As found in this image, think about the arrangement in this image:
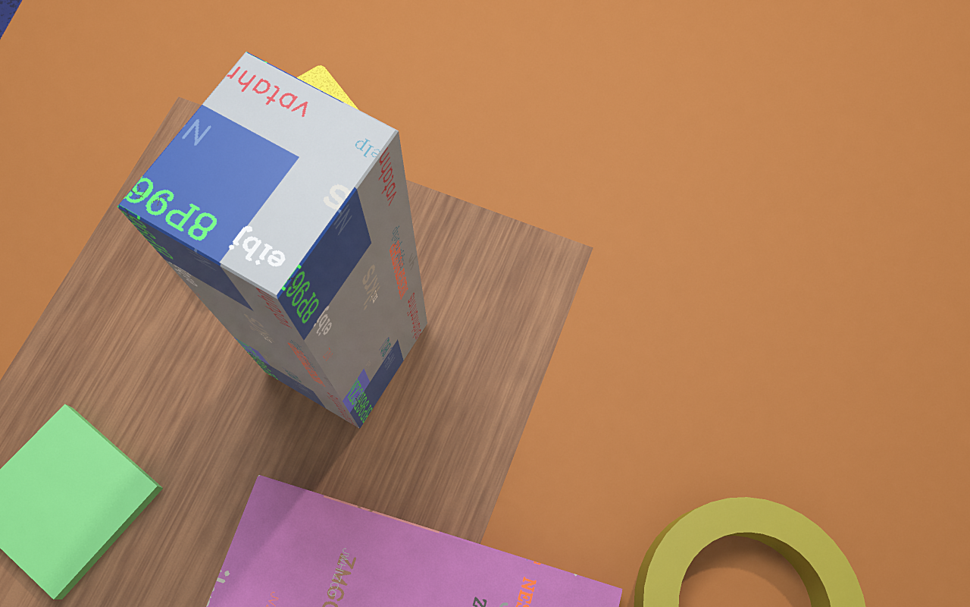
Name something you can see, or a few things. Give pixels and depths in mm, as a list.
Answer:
- tile [67,501]: 422 mm

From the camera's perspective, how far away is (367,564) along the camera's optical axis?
40.7 cm

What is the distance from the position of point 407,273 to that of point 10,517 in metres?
0.25

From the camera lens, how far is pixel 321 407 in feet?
1.48

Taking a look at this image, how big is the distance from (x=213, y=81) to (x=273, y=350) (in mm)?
246

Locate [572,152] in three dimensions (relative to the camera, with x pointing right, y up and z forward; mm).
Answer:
(56, 96, 511)

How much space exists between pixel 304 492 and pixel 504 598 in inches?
4.58

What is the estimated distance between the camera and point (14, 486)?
424 millimetres

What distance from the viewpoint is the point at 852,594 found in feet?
1.31

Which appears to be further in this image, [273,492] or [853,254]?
[853,254]

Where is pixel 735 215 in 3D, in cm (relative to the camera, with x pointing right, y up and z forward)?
(15.5, 5.5, 49.8)

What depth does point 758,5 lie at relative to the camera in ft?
1.82

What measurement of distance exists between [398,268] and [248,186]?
10.2 cm

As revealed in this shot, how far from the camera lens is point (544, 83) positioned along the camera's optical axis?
529mm

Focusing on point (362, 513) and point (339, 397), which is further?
point (362, 513)

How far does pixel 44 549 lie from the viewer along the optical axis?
0.41 m

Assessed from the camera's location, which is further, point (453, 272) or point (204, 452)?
point (453, 272)

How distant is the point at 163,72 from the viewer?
52.7 cm
